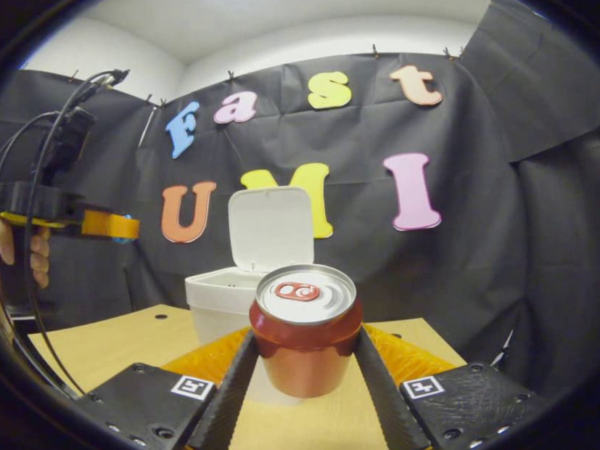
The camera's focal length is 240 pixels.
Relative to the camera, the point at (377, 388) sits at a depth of 7 centimeters.
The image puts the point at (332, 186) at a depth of 83 centimeters.
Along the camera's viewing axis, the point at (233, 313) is 30 centimeters out.
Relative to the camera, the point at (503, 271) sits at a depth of 57 centimeters.
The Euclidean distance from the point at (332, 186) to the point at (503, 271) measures 75 centimeters.
